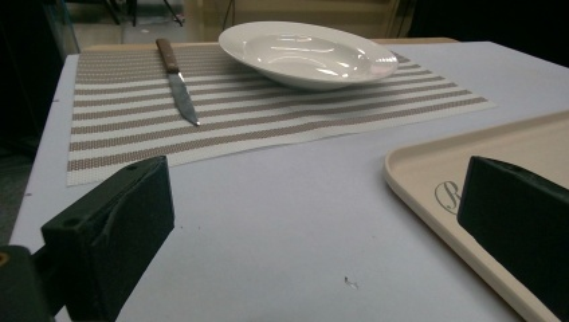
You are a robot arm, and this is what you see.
How distant is the surface at (187, 30) from the surface at (371, 164)? Tell me briefly.
Roughly 1.751 meters.
Looking at this photo, what's the depth of the surface at (530, 165)? Tell me briefly.
Close to 0.254 meters.
Next: the surface at (350, 165) or the surface at (187, 30), which is closer to the camera? Answer in a sentence.
The surface at (350, 165) is the nearer one.
Tell me how far into the scene the surface at (361, 177) sits, measured from the camera. Answer in a sentence.
I'd estimate 0.217 meters.
Depth check: is the surface at (371, 164) in front of the surface at (67, 181) from the camera's point of view? Reply YES or NO.
NO
What is the true 3D distance from the surface at (333, 40) to the surface at (350, 165)? Tell me briefly.
Roughly 0.249 meters in a straight line.
If I'm looking through this camera, how far away is the surface at (333, 40)? Answer in a sentence.
Its depth is about 0.407 meters.
